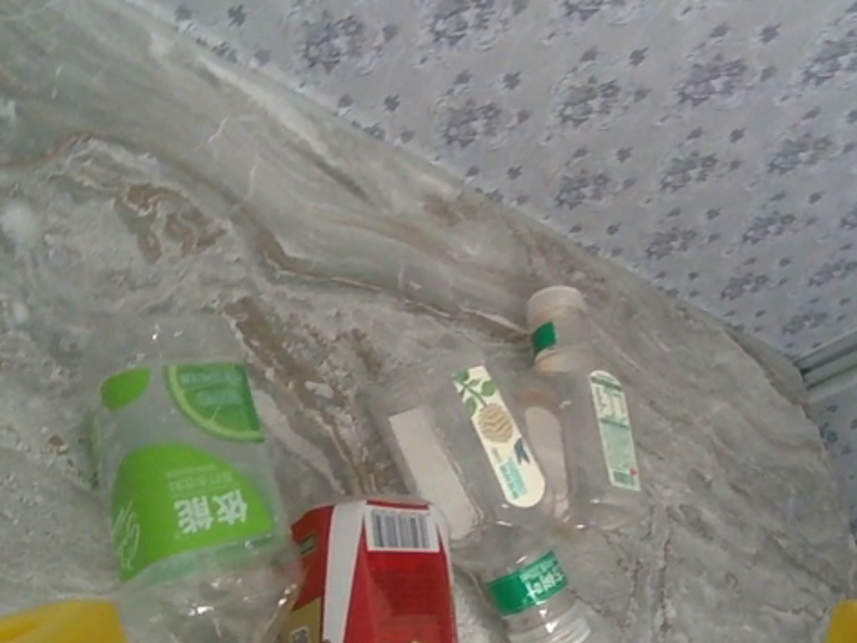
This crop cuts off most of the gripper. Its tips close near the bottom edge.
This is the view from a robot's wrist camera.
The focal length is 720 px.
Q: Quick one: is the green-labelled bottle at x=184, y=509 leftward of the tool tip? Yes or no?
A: yes
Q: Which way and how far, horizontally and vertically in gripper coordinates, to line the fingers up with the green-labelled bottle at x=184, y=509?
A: The sideways and vertical offset from the gripper's axis to the green-labelled bottle at x=184, y=509 is 10.2 centimetres left and 8.0 centimetres down.
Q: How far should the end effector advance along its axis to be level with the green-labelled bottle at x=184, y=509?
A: The along-axis distance from the fingertips to the green-labelled bottle at x=184, y=509 works out to 13.7 centimetres.
